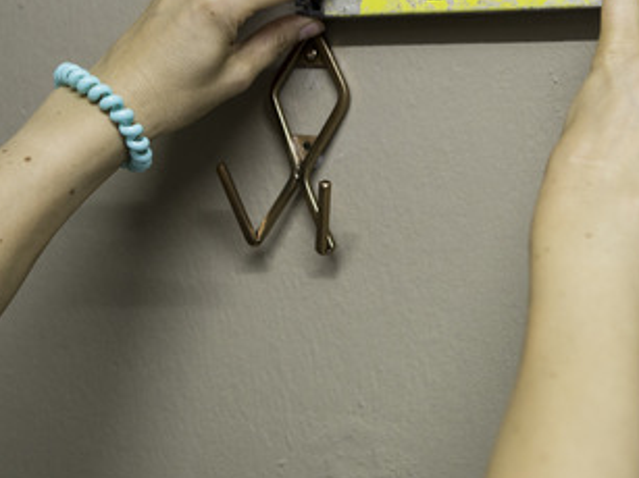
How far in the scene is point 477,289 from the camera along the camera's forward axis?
0.90m

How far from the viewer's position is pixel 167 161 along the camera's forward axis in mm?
1004

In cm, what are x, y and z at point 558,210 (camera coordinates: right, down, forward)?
(14, -2, 69)

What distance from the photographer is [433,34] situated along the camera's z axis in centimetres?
91

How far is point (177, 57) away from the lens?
89 cm

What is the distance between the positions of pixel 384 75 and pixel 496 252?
0.55 feet

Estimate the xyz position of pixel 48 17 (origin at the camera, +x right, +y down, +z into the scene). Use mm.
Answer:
(-236, -195, 1054)

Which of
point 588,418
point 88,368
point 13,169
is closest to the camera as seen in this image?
point 588,418

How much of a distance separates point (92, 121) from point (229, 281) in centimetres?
18

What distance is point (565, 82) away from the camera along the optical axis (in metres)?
0.87

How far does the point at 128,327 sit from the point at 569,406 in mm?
505

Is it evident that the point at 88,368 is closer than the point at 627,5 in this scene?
No

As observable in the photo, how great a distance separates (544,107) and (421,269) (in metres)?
0.16

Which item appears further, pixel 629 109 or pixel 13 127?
pixel 13 127

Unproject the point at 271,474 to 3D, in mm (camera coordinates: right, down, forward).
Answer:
(-38, 192, 965)

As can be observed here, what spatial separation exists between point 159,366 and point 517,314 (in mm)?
316

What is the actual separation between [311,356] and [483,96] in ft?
0.82

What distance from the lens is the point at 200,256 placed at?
99 centimetres

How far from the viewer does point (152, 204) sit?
1.01m

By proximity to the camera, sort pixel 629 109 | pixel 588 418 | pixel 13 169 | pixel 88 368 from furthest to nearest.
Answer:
pixel 88 368
pixel 13 169
pixel 629 109
pixel 588 418

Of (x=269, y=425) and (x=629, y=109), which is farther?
(x=269, y=425)

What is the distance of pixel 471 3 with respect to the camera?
2.84ft

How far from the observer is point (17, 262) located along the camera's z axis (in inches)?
34.7
